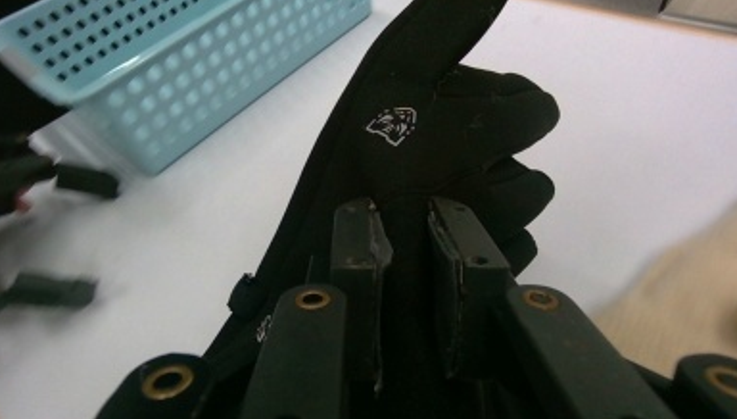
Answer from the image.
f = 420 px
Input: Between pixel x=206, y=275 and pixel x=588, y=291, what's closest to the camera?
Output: pixel x=588, y=291
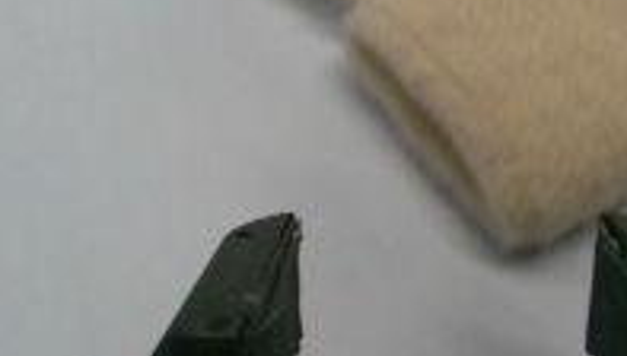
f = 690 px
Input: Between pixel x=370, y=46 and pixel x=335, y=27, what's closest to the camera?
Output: pixel x=370, y=46
